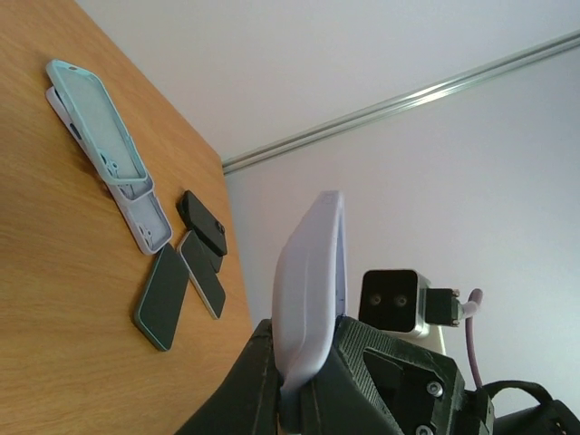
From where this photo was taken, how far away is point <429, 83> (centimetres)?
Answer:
approximately 82.4 cm
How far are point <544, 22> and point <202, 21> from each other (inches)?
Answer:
approximately 27.0 in
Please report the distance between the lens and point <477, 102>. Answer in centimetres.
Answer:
approximately 81.2 cm
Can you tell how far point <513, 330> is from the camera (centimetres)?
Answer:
approximately 65.1 cm
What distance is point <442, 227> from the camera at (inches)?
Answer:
approximately 29.3 in
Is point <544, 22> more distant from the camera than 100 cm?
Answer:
no
